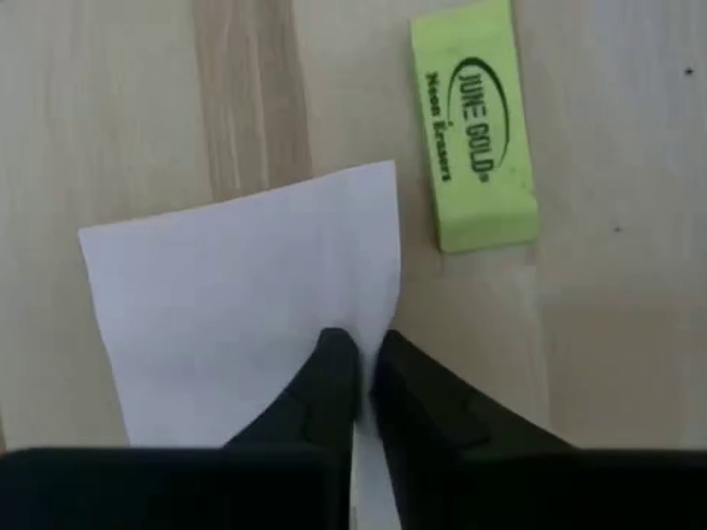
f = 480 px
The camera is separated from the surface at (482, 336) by 8.3 cm.
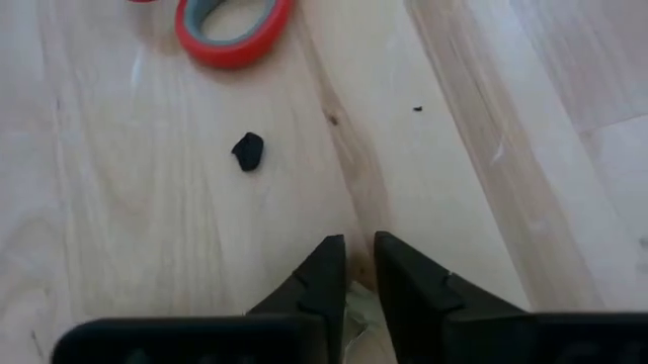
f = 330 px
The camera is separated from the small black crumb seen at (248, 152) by 10.4 cm.
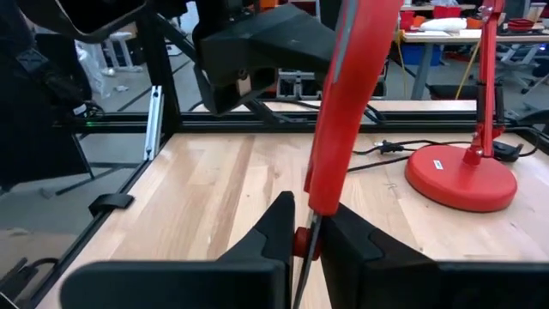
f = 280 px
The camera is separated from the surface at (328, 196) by 7.9 cm.
